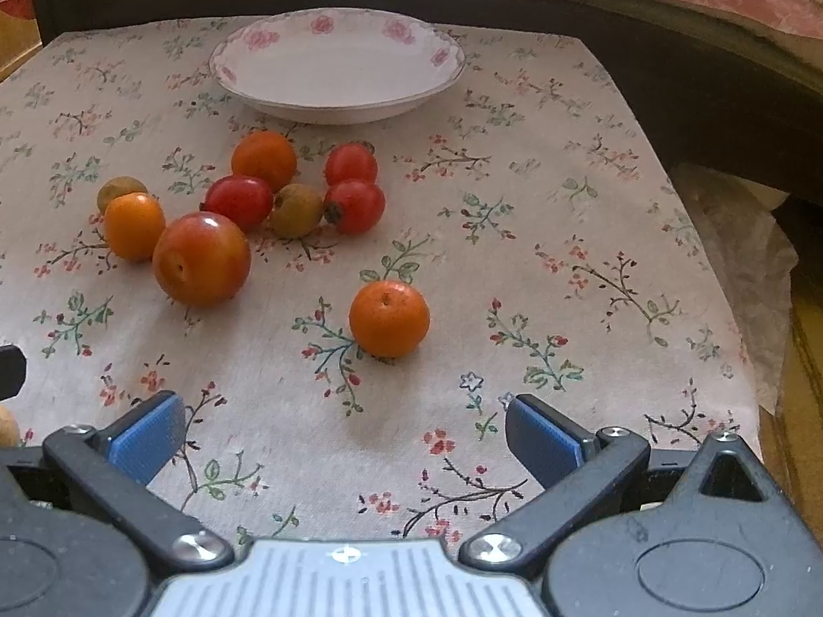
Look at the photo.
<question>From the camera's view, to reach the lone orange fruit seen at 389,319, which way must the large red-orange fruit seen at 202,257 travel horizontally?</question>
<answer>right</answer>
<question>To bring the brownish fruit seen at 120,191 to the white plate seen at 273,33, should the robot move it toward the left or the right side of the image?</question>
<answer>right</answer>
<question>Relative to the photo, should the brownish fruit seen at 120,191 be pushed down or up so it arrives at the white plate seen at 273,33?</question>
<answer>up</answer>
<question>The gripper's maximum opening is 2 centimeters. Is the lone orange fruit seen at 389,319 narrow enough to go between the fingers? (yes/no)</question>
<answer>no</answer>
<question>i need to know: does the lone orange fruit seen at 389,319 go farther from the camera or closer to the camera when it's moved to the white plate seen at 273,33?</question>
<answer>farther</answer>
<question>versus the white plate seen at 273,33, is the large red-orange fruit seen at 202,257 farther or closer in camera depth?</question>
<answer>closer</answer>
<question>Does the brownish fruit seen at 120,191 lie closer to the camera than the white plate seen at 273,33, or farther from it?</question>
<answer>closer</answer>
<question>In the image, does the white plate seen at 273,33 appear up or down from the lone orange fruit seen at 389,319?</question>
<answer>up</answer>
